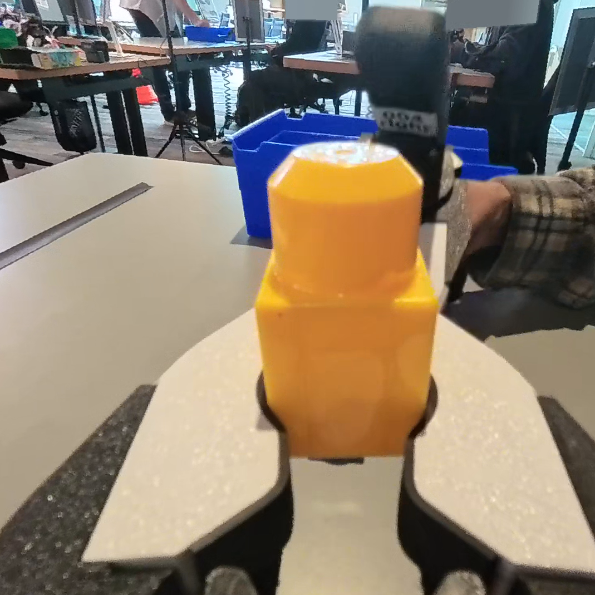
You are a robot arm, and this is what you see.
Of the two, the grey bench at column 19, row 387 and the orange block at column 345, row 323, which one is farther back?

grey bench

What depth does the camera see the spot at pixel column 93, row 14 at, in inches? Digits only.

137.7

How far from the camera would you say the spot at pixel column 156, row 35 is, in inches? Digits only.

151.6

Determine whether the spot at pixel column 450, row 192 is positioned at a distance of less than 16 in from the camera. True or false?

True

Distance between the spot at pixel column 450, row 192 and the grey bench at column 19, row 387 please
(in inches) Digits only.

11.4

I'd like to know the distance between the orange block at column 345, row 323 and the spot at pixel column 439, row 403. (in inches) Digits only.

1.1

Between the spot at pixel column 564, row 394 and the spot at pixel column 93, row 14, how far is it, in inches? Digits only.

159.9

